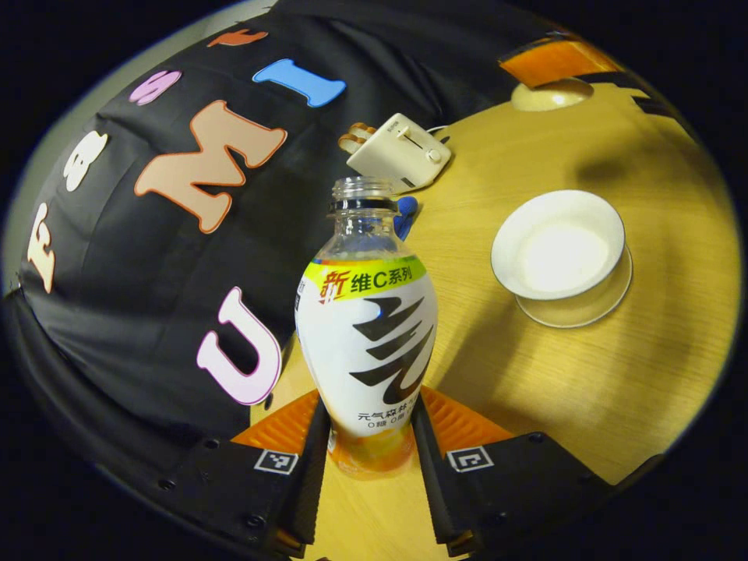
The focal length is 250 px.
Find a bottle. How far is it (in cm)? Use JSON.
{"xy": [365, 302], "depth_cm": 8.2}
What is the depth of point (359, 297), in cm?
8.3
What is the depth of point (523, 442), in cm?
6.1
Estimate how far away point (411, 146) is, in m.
0.41
